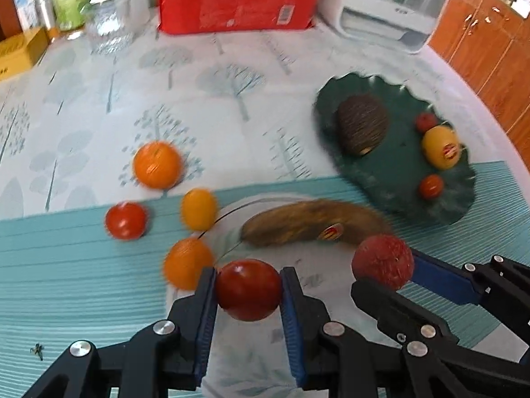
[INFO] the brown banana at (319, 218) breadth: 0.033 meters
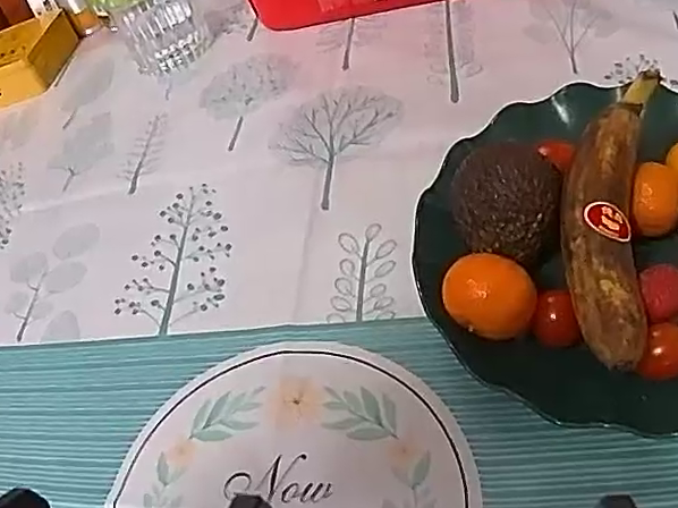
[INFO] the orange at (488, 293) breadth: 0.046 meters
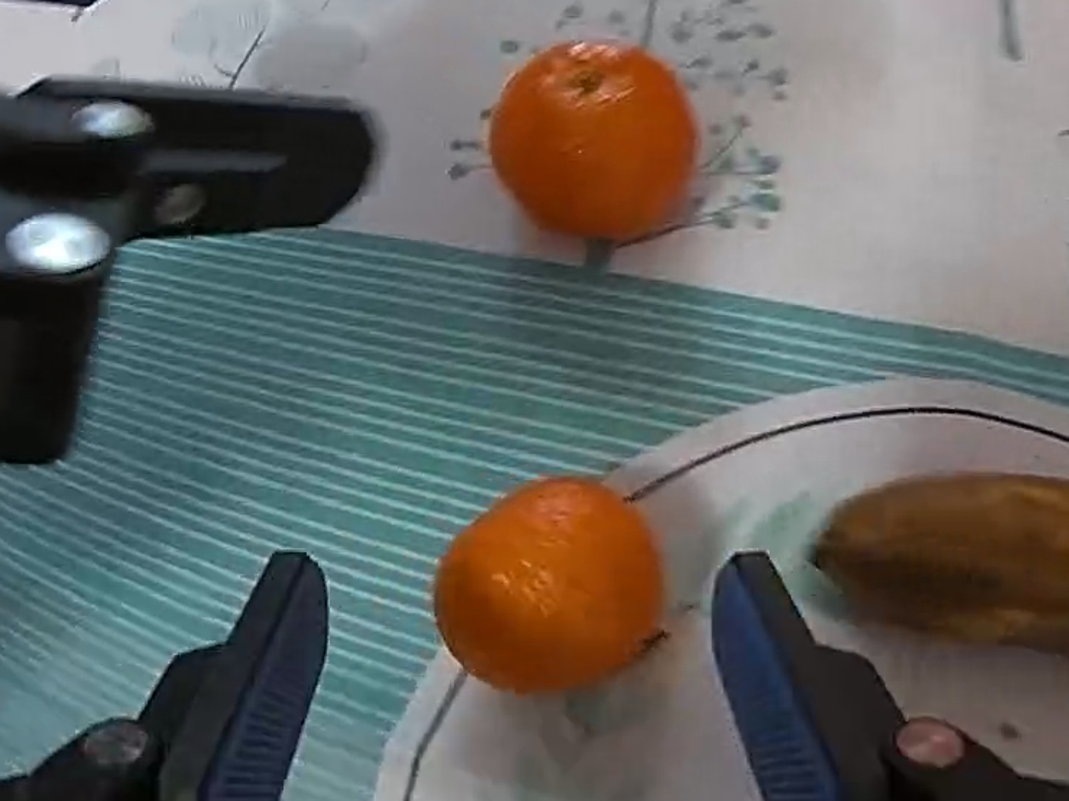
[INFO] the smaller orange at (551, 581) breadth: 0.039 meters
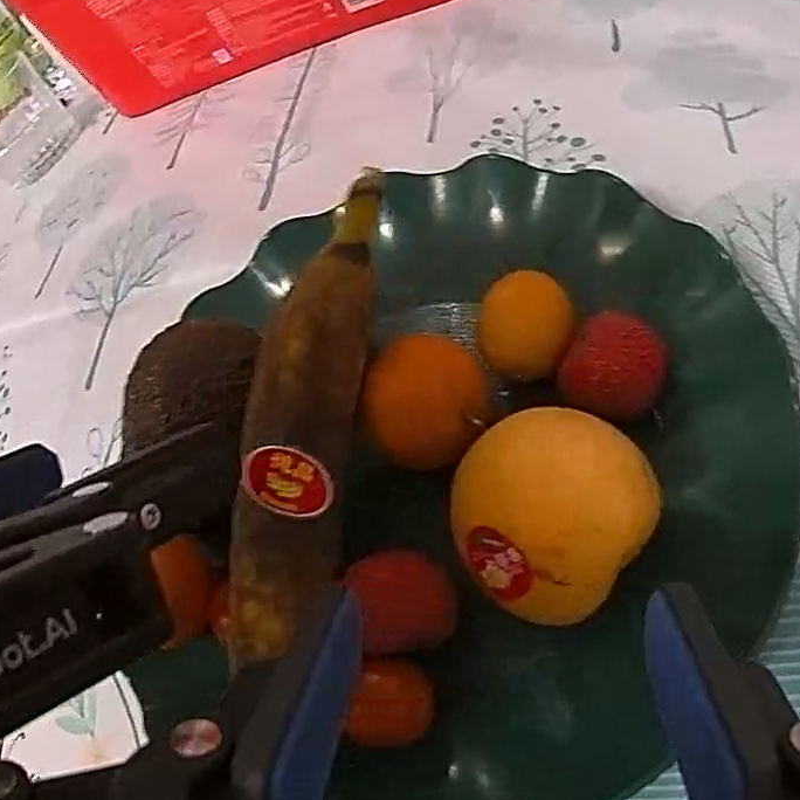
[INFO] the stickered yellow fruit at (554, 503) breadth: 0.048 meters
